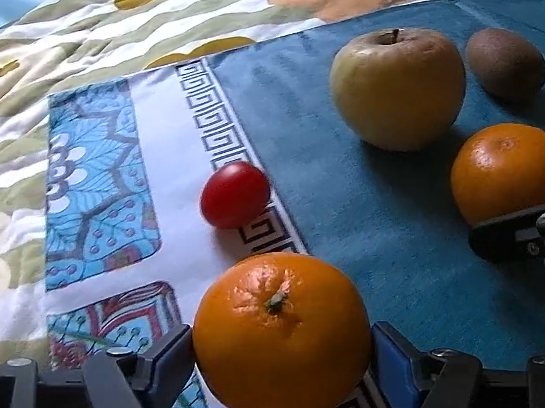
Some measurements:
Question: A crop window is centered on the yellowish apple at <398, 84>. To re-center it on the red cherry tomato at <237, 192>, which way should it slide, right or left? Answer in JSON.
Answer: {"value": "left"}

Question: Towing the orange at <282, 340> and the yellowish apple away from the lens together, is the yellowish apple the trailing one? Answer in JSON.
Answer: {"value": "no"}

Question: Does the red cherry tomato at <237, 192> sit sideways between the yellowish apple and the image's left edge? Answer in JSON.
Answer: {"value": "yes"}

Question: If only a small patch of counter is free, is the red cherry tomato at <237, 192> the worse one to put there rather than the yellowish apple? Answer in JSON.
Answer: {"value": "no"}

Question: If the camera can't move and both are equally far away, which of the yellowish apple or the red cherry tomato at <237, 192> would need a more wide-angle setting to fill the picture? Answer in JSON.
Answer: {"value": "the yellowish apple"}

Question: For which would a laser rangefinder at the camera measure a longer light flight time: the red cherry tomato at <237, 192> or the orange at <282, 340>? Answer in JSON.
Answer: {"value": "the red cherry tomato"}

